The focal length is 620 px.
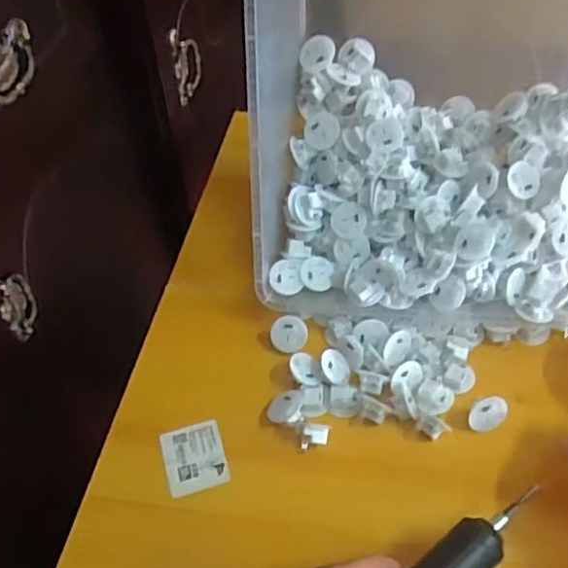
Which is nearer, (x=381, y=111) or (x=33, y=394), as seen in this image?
(x=381, y=111)

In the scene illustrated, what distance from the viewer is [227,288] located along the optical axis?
2.060ft

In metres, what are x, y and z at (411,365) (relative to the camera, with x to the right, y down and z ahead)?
(0.111, 0.071, 0.533)

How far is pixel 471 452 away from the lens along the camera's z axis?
490 mm

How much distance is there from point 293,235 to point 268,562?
28.8 centimetres

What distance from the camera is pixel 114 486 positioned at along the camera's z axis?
0.49 m

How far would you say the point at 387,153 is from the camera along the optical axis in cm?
55.8

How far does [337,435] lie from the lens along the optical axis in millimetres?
513

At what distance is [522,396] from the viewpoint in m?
0.52

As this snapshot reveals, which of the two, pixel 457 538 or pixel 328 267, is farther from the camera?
pixel 328 267

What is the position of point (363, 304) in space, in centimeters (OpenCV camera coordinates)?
(7.1, 1.9, 55.6)

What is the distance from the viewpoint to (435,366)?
53.9 centimetres

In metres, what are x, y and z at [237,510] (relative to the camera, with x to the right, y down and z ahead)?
(-0.037, 0.180, 0.482)

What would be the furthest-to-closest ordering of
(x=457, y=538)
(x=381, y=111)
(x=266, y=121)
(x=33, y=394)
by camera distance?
(x=33, y=394), (x=381, y=111), (x=266, y=121), (x=457, y=538)

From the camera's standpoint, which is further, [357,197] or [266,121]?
[357,197]

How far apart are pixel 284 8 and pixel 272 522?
1.366 ft

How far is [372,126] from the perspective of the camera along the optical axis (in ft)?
1.85

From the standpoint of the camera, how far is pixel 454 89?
1.970 ft

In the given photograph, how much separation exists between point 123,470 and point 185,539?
0.259 ft

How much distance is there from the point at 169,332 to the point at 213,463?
139 millimetres

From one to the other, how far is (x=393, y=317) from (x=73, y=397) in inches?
15.35

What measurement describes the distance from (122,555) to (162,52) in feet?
1.73

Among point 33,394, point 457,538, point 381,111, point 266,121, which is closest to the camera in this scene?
point 457,538
